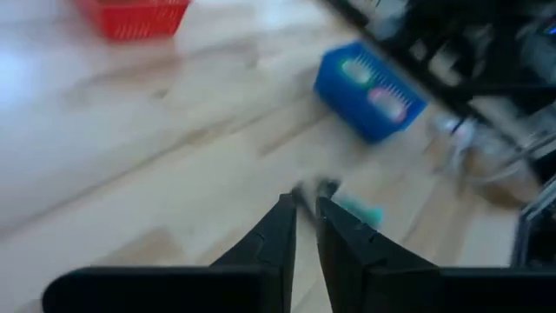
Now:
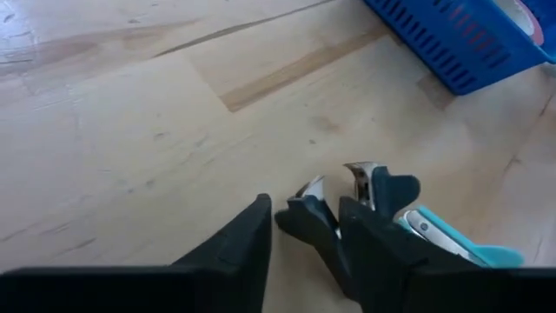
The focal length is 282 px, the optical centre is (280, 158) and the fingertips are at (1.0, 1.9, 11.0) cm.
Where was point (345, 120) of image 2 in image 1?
[314, 158]
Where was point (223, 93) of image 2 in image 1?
[258, 147]
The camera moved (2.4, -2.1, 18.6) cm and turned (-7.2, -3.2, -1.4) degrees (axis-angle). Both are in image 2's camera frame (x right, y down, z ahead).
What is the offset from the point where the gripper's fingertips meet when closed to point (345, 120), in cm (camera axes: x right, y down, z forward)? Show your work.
Match in image 1: (314, 158)
Lens distortion: small, but the point shifts too little to triangulate reliably
Estimated depth ≈ 17.2 cm
Right of the camera = (x − centre x) × depth / focal length = (345 − 280) × 17.2 / 282 = 4.0 cm
Down from the camera = (y − centre y) × depth / focal length = (120 − 158) × 17.2 / 282 = -2.3 cm
Offset = (right, down, depth) − fingertips = (4.0, -2.3, 17.2) − (1.0, 1.9, 11.0) = (3.0, -4.2, 6.2) cm
If I closed now, would that point be between the fingertips? no
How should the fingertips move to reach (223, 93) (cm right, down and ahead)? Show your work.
Match in image 1: (258, 147)
Lens distortion: small
With the camera's turn undone = (258, 147) rotated by (7.2, 3.2, 1.4) degrees = (274, 111)
Parallax in x = 274 − 223 = 51 px
Pixels from centre = 274 − 280 = -6 px
Depth = (focal length × move right − pixels from centre × move ahead) / parallax = (282 × 2.4 − (-6) × 18.6) / 51 = (676.8 − (-111.6)) / 51 = 788.4 / 51 = 15.5 cm
Right of the camera = (x − centre x) × depth / focal length = (223 − 280) × 15.5 / 282 = -3.1 cm
Down from the camera = (y − centre y) × depth / focal length = (93 − 158) × 15.5 / 282 = -3.6 cm
Offset = (right, down, depth) − fingertips = (-3.1, -3.6, 15.5) − (1.0, 1.9, 11.0) = (-4.1, -5.5, 4.5) cm
If I closed now, would that point be between the fingertips? no
